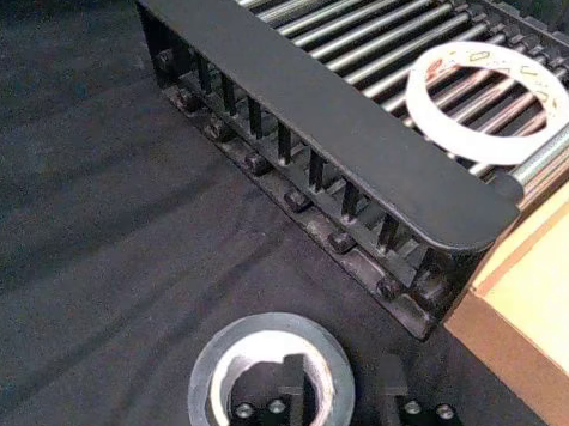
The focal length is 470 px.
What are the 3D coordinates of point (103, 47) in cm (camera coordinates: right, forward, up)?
(-12.1, 33.2, 11.2)

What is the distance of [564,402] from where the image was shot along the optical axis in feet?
0.529

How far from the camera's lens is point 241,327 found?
0.624ft

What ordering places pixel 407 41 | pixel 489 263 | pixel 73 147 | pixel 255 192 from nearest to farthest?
pixel 489 263
pixel 255 192
pixel 73 147
pixel 407 41

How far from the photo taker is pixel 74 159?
26.9cm

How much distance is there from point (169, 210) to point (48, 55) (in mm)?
162

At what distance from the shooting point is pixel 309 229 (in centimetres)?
23.3

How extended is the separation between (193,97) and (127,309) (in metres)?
0.130

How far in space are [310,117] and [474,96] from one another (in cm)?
18.5

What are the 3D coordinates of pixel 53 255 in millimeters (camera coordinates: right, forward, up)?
(-109, 231, -20)

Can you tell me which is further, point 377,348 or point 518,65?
point 518,65

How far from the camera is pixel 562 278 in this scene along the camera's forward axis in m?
0.216

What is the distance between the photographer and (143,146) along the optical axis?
27.4 centimetres

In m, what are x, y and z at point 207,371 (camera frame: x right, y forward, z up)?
(-0.030, 0.185, -0.062)

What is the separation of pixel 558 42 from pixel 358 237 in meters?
0.218

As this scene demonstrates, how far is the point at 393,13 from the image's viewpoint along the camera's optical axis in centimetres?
33.1

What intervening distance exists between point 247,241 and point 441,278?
3.85 inches

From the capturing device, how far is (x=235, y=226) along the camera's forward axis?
24.0 centimetres

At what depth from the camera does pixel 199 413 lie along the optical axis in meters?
0.178

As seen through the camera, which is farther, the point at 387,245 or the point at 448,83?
the point at 448,83

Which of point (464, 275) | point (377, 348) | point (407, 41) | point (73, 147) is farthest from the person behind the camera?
point (407, 41)

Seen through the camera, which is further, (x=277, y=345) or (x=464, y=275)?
(x=277, y=345)

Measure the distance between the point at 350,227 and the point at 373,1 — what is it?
0.224 metres
